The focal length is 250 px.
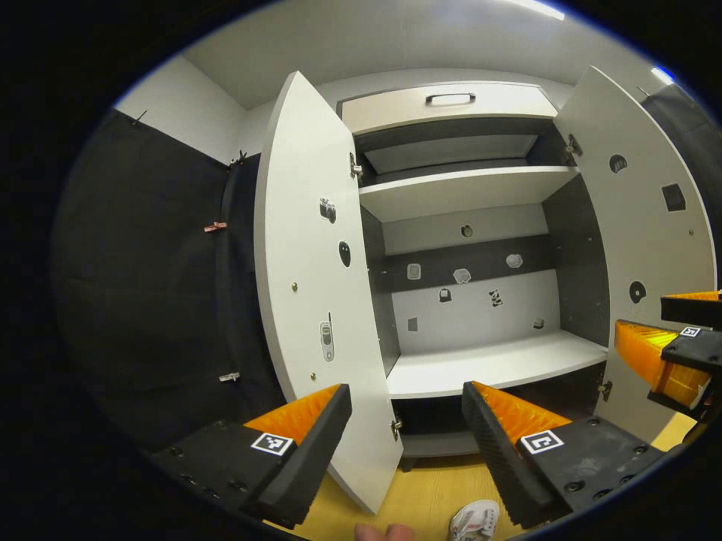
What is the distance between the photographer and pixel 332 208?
1.076 feet

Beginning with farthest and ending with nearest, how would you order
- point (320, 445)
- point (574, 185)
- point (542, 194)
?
point (542, 194) → point (574, 185) → point (320, 445)

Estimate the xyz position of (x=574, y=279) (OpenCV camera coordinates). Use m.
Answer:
(0.514, 0.026, 0.417)

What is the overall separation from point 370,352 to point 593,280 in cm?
49.2

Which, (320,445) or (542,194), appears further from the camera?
(542,194)

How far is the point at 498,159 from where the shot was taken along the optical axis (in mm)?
582

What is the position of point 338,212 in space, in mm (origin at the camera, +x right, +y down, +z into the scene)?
(-35, -97, 347)

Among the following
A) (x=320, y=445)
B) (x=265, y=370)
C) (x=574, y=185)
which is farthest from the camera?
(x=265, y=370)

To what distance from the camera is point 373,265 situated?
52.6 cm

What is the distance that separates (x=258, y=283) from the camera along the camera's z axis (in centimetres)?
19.0

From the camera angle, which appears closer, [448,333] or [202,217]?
[448,333]

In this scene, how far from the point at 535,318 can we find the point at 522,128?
59.3 cm

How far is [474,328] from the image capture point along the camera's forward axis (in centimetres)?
59.9

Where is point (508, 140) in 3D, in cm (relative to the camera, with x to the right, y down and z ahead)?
(37.3, -40.6, 46.8)

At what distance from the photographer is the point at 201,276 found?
83.2 centimetres

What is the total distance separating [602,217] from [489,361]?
0.430 meters

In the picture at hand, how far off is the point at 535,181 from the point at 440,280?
1.271 feet

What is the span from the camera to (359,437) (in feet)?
0.806

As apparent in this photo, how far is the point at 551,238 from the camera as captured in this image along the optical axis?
510 mm

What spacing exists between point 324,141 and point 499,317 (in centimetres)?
63.7

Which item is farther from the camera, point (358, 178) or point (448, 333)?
point (448, 333)

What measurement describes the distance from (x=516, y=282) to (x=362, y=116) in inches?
25.09

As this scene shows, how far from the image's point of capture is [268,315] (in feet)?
0.610
